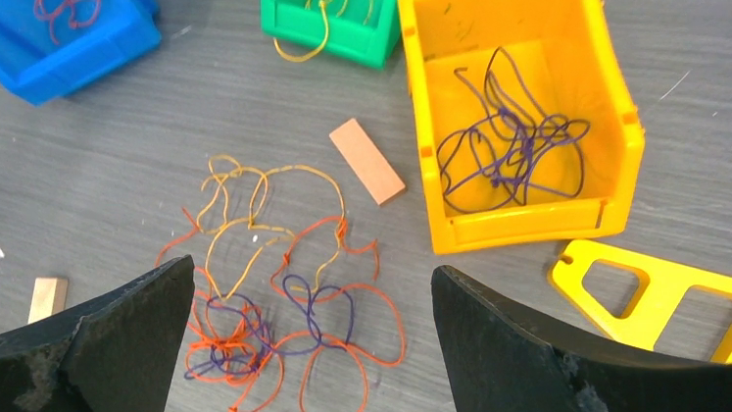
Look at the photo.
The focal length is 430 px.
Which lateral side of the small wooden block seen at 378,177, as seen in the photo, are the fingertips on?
left
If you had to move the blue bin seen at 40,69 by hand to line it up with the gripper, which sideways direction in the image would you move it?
right
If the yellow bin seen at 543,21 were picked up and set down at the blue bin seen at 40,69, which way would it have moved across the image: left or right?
left
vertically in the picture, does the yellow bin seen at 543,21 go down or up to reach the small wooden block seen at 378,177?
down
